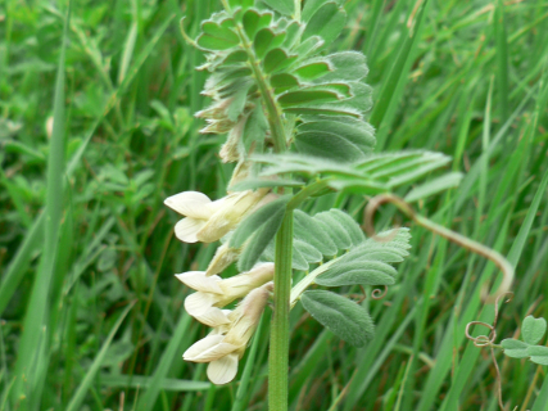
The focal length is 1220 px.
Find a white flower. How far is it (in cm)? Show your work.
Position in the image: (211, 213)
Edge pixels: (175, 225), (266, 193)
Apparent size = √((266 - 175)² + (225 - 193)²) = 96 px
Real size ≈ 1.9 cm
Distance = focal length × real size / apparent size = 1220 × 1.9 / 96 = 24.1 cm
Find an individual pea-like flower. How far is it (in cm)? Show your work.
Position in the image: (230, 337)
Edge pixels: (208, 378), (270, 283)
Apparent size = √((270 - 208)² + (378 - 283)²) = 113 px
Real size ≈ 2.3 cm
Distance = focal length × real size / apparent size = 1220 × 2.3 / 113 = 24.8 cm
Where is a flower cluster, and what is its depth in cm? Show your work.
Position in the image: (220, 288)
Edge pixels: (227, 380), (238, 167)
Apparent size = √((238 - 227)² + (380 - 167)²) = 213 px
Real size ≈ 4.4 cm
Distance = focal length × real size / apparent size = 1220 × 4.4 / 213 = 25.2 cm
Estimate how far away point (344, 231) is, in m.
0.272
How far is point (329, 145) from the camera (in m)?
0.247
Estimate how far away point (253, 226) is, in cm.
22.7
